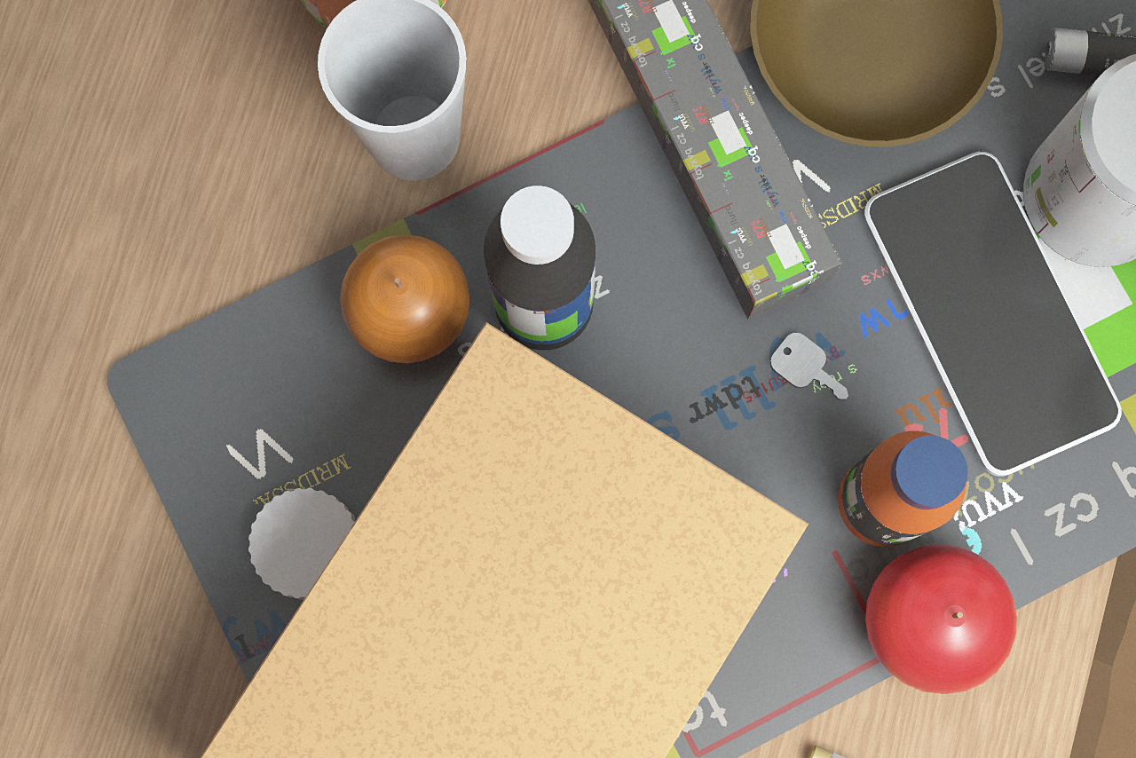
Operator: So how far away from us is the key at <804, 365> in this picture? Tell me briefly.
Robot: I'd estimate 87.0 cm.
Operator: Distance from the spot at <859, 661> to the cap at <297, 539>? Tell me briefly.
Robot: Somewhere around 27.3 cm.
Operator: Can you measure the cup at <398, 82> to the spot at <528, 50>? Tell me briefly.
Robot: roughly 7.2 cm
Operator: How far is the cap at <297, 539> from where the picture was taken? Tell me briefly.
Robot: That's 84.5 cm.
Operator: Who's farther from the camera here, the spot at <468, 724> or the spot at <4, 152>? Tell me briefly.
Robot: The spot at <4, 152> lies farther out.
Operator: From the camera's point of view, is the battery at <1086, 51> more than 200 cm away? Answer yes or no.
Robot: No
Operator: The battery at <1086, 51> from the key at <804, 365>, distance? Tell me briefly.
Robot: About 20.9 cm apart.
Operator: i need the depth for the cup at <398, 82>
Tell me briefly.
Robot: Approximately 87.9 cm.
